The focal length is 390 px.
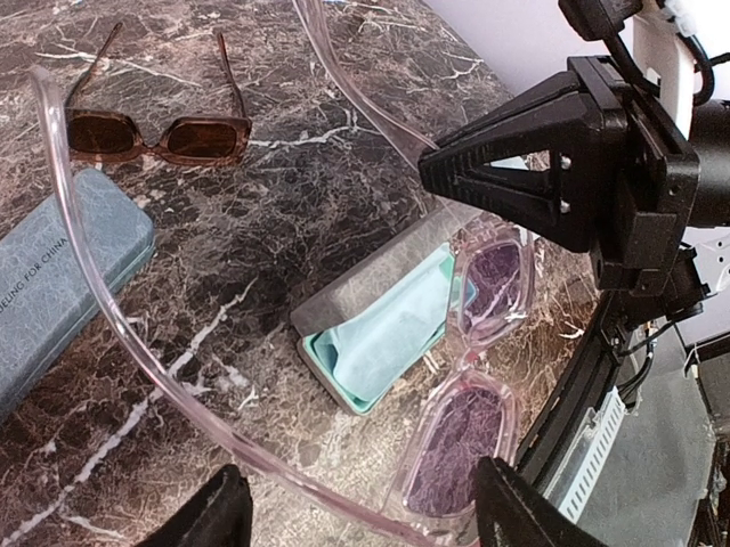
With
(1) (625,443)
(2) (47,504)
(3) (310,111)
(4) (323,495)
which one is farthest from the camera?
(1) (625,443)

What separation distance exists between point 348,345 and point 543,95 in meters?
0.189

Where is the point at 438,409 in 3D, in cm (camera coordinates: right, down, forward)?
(6.4, 10.3, 28.4)

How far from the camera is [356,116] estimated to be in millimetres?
371

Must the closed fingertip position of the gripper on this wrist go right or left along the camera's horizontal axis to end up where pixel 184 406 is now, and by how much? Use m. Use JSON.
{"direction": "left", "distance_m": 0.103}

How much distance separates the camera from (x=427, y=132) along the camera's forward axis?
0.416m

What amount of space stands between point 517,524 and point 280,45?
1.448 ft

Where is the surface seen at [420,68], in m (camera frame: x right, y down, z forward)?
(0.087, -0.278, 0.473)

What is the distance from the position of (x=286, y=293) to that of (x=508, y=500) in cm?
21.5

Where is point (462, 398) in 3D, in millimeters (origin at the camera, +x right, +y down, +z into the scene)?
(87, 100, 299)

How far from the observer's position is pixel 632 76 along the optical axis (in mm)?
107

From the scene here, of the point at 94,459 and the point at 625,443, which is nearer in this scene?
the point at 94,459

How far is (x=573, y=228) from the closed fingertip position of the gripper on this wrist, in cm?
12.6

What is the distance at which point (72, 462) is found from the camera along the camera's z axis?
16.2 centimetres

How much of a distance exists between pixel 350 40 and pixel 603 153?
413 mm

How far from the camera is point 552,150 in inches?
4.95

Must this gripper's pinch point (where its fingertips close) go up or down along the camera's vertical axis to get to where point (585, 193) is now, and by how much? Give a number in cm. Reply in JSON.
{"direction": "up", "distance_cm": 8.5}

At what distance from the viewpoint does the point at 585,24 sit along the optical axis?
91 mm

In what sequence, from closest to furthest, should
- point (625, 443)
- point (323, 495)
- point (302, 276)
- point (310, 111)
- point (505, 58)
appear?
point (323, 495) → point (302, 276) → point (310, 111) → point (625, 443) → point (505, 58)

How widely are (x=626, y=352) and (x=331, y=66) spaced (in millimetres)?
519

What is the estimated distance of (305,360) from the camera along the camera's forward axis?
24.8 cm

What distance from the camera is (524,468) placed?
0.300 meters

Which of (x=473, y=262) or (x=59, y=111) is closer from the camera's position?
(x=473, y=262)

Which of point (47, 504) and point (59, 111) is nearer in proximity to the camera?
point (47, 504)

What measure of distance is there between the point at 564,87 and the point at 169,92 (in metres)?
0.297

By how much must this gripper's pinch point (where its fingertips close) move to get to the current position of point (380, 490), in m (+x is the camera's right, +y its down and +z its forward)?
(0.015, 0.092, 0.146)

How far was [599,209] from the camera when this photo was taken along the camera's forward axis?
13.2 cm
